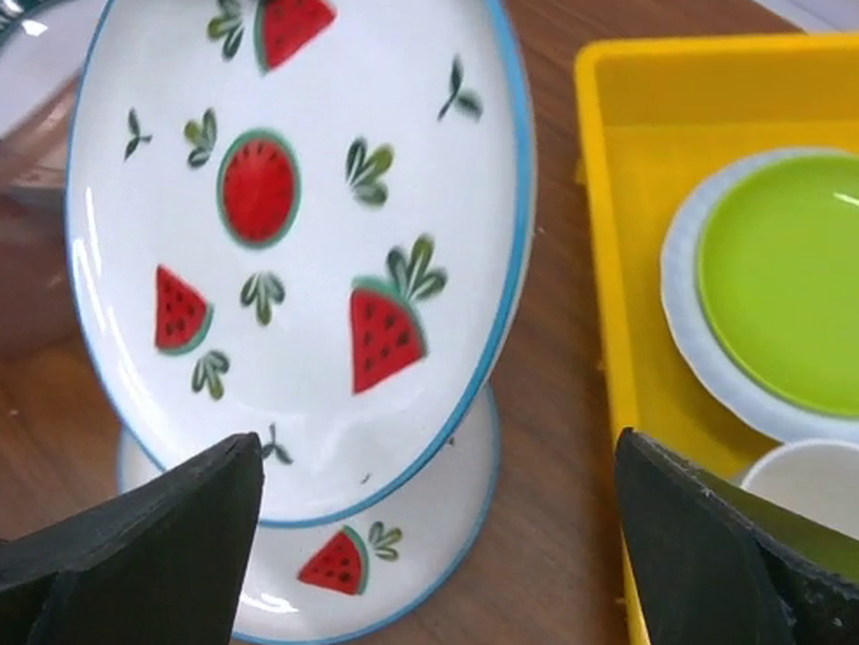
- Would shifting the gripper slightly leftward, as seen by the camera, bring it nearer to the white cup?
- No
- If the white cup were moved to the opposite side of the gripper, would it then be to the right of the gripper from the camera's view?
- No
